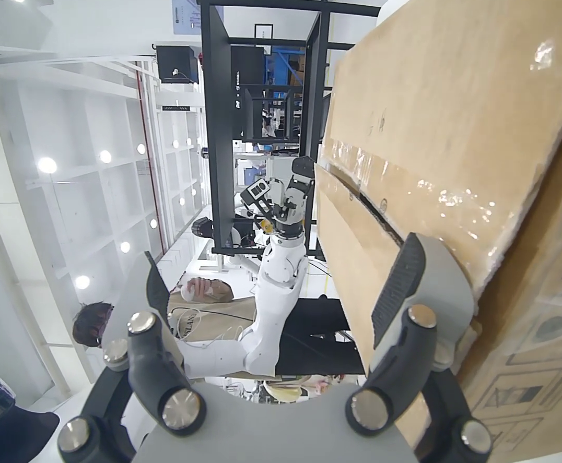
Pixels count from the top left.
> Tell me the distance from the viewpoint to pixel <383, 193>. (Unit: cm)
~16.3 centimeters
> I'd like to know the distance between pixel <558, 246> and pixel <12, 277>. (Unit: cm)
~481.5 centimeters
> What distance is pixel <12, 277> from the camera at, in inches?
~126.1 inches
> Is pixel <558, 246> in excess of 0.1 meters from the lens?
No
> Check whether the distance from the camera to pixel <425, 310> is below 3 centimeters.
No
